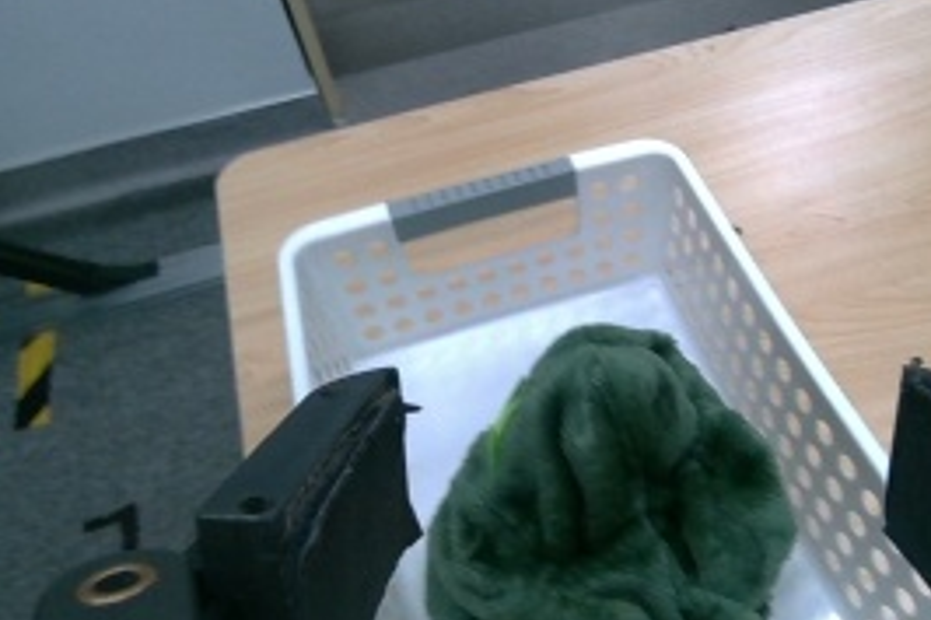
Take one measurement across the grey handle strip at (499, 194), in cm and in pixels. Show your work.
Actual size ~ 7.7 cm
Edge pixels: (393, 224), (572, 174)
Apparent size = sqrt((572 - 393)**2 + (224 - 174)**2) = 186 px
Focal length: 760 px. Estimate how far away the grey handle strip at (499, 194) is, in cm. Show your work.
Depth = focal length * actual size / apparent size = 760 * 7.7 / 186 = 31.5 cm
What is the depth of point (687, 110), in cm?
46.1
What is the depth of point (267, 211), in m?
0.42
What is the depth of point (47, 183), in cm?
129.2
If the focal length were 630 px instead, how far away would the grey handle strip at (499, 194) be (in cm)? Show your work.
Depth = focal length * actual size / apparent size = 630 * 7.7 / 186 = 26.1 cm
